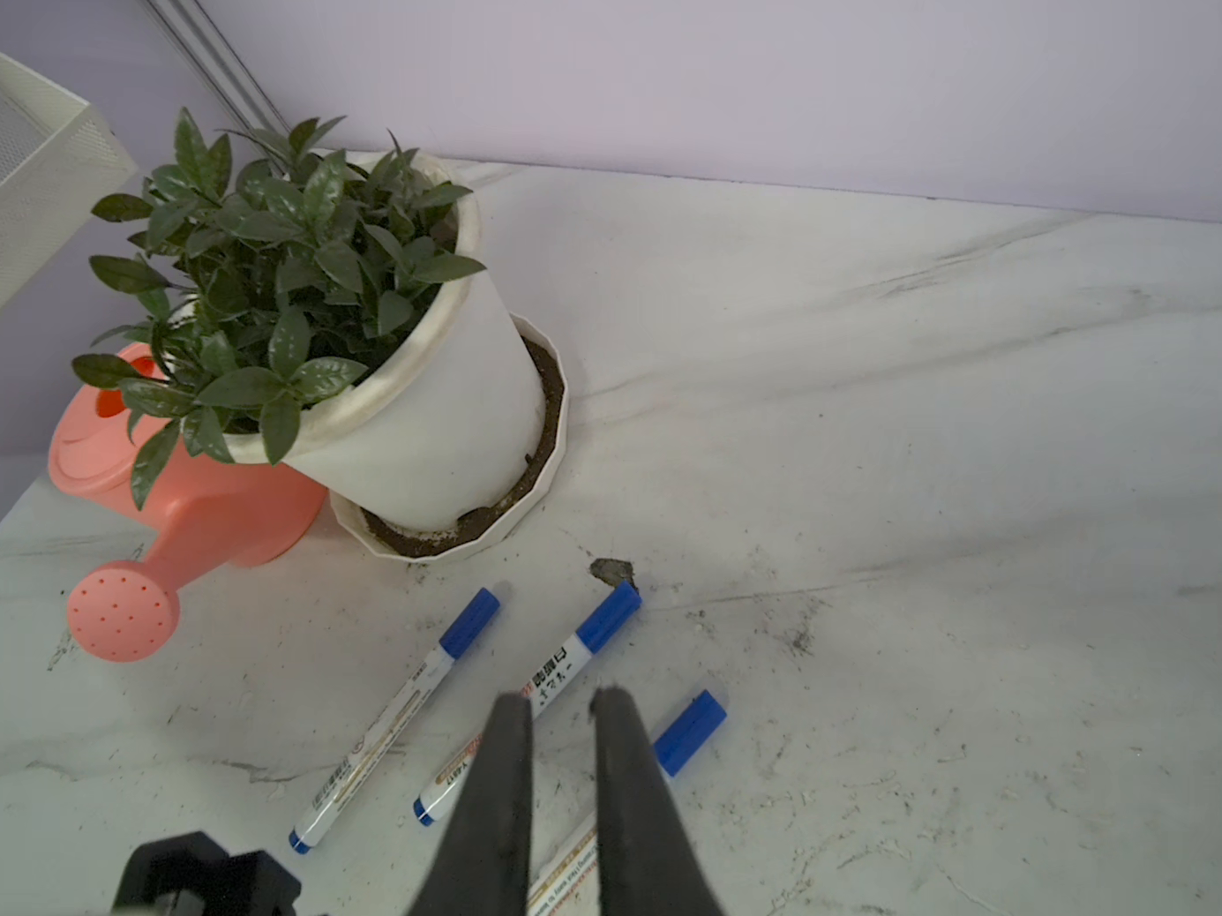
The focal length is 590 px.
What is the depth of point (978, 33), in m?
0.28
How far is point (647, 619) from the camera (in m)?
0.29
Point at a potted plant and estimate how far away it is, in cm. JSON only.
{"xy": [312, 306], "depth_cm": 23.1}
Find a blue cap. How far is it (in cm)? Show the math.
Location: (618, 608)
Endpoints: (584, 644), (636, 588)
Apparent span = √((636 - 584)² + (644 - 588)²) = 76 px
Actual span ≈ 3.5 cm
Distance from the camera = focal length · actual span / apparent span = 590 · 3.5 / 76 = 27.2 cm
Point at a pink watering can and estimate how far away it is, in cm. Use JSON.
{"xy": [224, 513], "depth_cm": 31.7}
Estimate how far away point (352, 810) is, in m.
0.29
